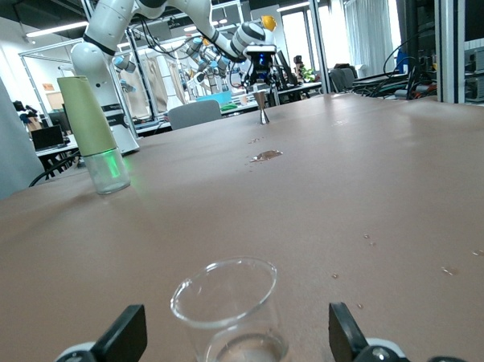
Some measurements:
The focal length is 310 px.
How far ahead of the fingertips is the cup near (226, 307), measured along the gripper's pointing direction? Give it in centimeters. A rough figure will do. Say it as you would aloud. Six centimetres.
The cup near (226, 307) - up or down from the gripper axis in the wrist image? Down.
is the cup near (226, 307) left of the jaws Yes.
